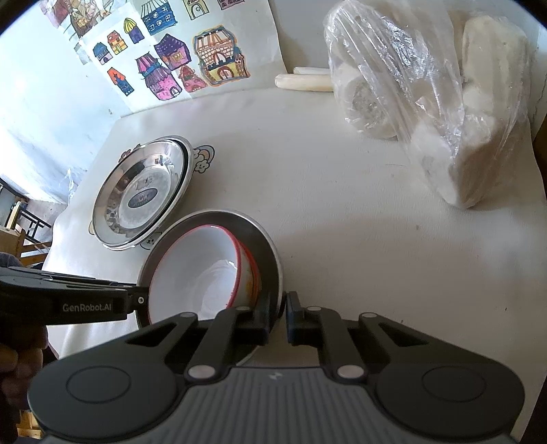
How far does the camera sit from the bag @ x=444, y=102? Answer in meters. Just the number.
0.125
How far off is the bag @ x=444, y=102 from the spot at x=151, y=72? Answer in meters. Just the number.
0.460
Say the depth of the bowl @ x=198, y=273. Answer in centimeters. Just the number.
17.1
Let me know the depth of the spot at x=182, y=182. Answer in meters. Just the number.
0.256
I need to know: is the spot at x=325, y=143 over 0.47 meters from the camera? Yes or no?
No.
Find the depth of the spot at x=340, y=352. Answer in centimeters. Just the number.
6.4
